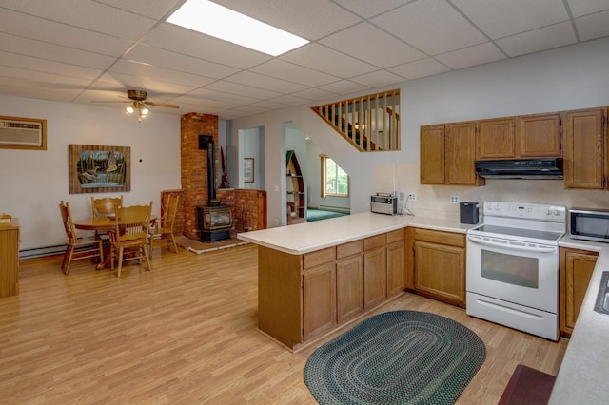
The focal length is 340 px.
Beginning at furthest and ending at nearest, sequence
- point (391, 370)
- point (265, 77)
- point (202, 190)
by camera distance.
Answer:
point (202, 190) > point (265, 77) > point (391, 370)

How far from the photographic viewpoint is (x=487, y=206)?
11.7 ft

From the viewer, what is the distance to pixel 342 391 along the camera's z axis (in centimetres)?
221

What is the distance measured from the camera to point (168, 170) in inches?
274

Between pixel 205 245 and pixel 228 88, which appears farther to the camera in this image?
pixel 205 245

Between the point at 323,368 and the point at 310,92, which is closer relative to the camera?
the point at 323,368

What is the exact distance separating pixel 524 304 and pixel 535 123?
1651mm

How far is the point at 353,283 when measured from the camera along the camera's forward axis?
315 cm

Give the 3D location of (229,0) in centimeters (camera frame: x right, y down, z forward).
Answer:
(-51, -139, 232)

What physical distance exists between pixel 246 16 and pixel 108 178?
489 centimetres

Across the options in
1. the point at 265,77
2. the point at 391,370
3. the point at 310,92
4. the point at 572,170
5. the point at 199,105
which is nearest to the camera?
the point at 391,370

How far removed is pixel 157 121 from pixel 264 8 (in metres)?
5.06

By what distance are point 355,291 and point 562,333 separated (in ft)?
5.74

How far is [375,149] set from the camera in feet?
15.7

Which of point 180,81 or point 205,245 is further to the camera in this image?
point 205,245

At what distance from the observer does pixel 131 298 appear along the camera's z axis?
3.84 meters

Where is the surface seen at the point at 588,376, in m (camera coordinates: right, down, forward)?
(0.86, 0.53, 1.02)

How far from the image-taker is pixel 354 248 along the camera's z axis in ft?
10.3

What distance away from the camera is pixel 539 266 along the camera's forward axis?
285 centimetres

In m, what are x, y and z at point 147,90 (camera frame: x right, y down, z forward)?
(-2.23, -1.59, 4.79)

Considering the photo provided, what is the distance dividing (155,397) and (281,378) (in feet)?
2.66

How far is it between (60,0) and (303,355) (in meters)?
3.08

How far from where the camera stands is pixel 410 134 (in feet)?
14.3
